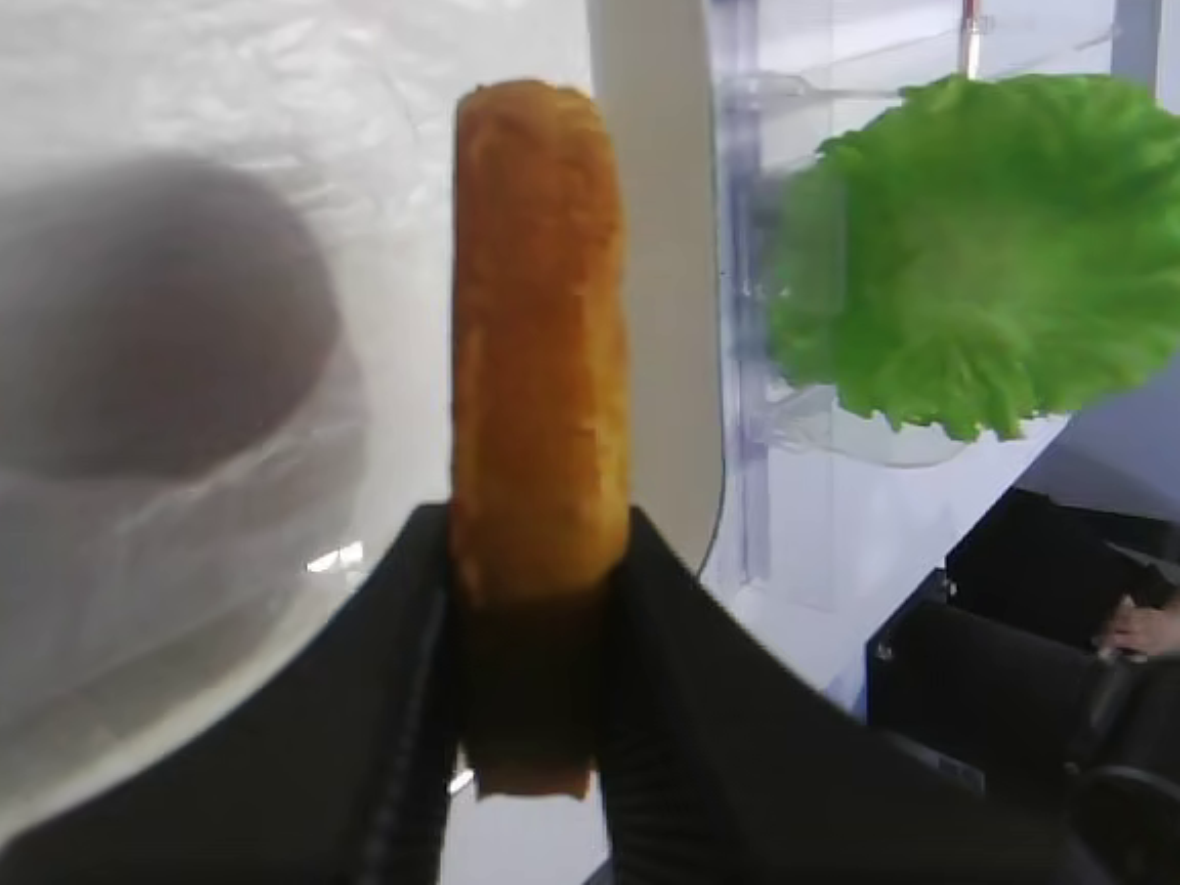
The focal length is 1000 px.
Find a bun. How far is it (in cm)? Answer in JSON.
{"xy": [539, 361], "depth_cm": 10.0}
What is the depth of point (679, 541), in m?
0.271
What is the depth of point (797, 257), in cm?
29.0
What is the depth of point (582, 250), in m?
0.102
